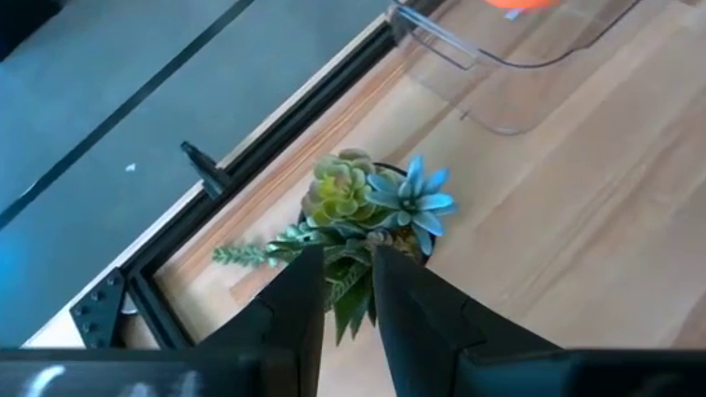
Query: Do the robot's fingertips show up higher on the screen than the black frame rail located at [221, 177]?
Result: no
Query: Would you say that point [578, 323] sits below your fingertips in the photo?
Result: yes
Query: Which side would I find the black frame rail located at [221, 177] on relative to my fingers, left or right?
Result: left
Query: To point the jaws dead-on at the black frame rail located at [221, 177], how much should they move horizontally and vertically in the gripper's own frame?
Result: 3.9 inches to the left; 2.6 inches down
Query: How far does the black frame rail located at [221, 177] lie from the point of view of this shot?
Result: 15.6 inches
